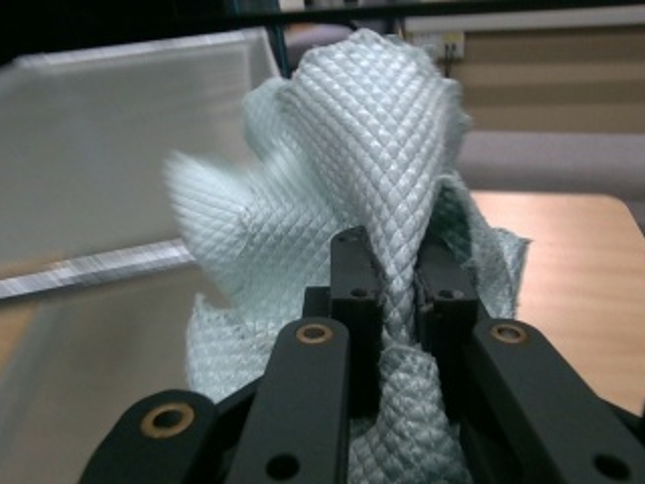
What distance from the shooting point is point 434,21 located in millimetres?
1411

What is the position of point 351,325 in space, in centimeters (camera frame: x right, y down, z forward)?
(0.5, 1.5, 7.6)

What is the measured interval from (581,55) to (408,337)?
1630 millimetres

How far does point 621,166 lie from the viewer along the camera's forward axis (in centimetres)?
195.7

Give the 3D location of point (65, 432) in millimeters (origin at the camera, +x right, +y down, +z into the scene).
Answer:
(-181, 135, 320)

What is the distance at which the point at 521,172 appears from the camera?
6.592ft

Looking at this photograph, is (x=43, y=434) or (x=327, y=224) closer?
(x=327, y=224)

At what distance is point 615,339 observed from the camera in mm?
323

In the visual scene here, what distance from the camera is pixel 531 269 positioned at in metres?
0.403

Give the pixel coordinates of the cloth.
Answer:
(367, 152)

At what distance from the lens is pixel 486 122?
5.053ft

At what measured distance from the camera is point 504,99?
1485 mm

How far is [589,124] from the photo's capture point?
4.757ft

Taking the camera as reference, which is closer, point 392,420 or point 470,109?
point 392,420

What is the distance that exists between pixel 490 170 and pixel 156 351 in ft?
6.477

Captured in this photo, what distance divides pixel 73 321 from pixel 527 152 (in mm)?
2243

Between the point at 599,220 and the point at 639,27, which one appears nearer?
the point at 599,220

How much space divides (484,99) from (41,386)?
1521 millimetres
